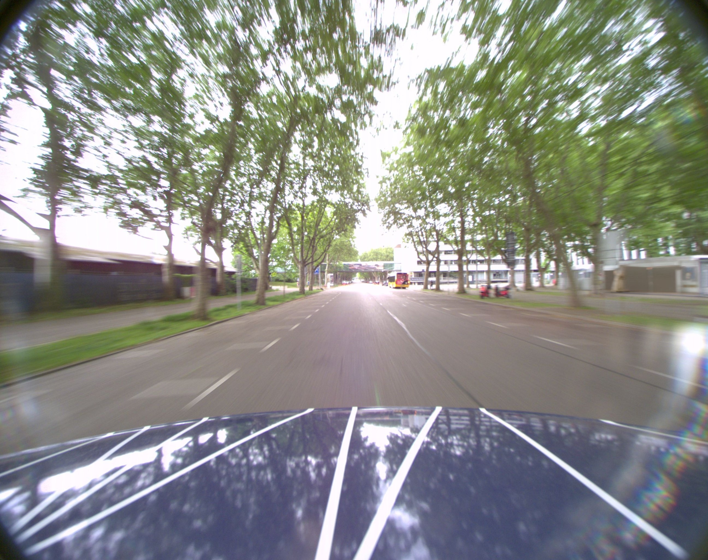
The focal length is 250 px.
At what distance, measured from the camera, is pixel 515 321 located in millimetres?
10180

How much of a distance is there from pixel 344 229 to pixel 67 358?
33.0m

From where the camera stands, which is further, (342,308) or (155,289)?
(155,289)

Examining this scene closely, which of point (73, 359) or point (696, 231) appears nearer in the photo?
point (73, 359)

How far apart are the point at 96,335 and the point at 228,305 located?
838cm

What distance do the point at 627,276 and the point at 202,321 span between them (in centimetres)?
3558

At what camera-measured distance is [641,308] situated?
42.4 feet

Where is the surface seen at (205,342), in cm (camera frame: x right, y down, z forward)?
(-480, 191, 797)

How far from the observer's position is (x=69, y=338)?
8.02 metres

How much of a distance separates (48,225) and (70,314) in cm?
421

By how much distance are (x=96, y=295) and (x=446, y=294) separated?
28.3 m

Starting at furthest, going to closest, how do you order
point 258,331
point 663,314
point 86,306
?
1. point 86,306
2. point 663,314
3. point 258,331

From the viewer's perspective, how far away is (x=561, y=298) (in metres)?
19.2

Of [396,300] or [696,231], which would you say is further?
[696,231]

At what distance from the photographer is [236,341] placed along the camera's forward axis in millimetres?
7771

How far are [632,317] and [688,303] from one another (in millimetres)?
7057

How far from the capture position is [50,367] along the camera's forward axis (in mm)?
5859

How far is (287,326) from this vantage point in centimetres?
984

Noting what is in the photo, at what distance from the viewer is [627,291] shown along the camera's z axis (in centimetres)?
2195

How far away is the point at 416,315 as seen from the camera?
12183 millimetres

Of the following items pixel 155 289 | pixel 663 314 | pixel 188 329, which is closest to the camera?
pixel 188 329

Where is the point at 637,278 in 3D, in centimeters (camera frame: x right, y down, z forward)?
(2730, -45, 2403)

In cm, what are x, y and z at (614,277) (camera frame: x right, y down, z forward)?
(2155, -46, 2066)
